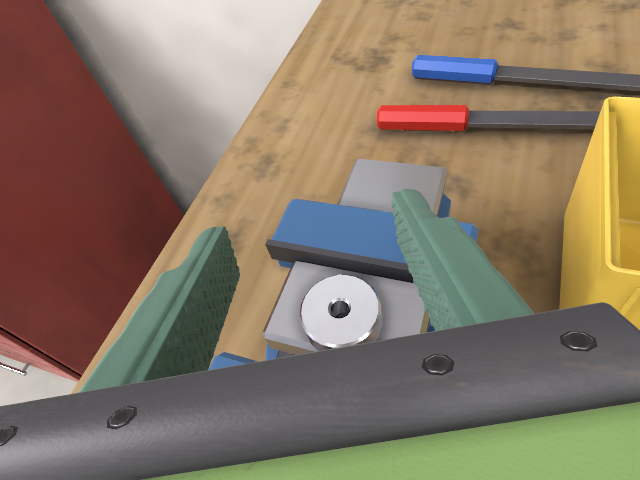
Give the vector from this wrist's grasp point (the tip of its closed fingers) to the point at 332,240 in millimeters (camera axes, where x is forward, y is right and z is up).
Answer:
(89, 11, -2)

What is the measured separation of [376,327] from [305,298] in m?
0.04

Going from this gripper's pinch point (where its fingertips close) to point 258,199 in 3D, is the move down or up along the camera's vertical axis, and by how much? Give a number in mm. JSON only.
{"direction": "up", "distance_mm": 43}

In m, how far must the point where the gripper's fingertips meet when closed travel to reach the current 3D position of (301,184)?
0.31

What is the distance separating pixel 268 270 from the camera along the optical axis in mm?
429

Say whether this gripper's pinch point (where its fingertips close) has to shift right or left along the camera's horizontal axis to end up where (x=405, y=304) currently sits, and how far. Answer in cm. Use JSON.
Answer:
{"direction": "right", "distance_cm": 5.1}

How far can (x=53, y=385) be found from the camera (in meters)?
1.40

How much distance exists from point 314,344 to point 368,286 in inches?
1.68

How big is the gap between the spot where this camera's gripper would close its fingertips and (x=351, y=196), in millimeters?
136

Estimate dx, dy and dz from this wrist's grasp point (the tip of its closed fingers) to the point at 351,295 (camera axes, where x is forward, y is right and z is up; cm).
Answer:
(5.4, 2.0, -3.2)

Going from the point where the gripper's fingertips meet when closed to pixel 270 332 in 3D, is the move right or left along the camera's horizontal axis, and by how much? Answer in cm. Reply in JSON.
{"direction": "left", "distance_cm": 2.5}

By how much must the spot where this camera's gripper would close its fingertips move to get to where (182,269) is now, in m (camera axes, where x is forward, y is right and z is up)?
(-0.038, -0.043, -0.012)

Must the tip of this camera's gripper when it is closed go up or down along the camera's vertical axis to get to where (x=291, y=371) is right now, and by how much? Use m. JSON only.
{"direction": "down", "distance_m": 0.024}

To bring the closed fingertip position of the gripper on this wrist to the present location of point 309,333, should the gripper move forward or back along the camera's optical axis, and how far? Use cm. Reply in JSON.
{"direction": "forward", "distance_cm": 4.6}

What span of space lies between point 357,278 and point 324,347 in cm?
4.2

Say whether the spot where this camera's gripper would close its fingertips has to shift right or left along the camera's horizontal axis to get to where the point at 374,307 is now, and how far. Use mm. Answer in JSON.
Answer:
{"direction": "right", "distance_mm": 32}

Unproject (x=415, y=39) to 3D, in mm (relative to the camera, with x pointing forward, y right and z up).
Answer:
(626, 135, 283)

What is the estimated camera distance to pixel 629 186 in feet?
1.18

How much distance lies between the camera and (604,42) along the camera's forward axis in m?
0.55

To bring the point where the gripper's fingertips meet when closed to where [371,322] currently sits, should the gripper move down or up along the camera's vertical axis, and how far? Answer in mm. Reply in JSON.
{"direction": "down", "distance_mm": 45}
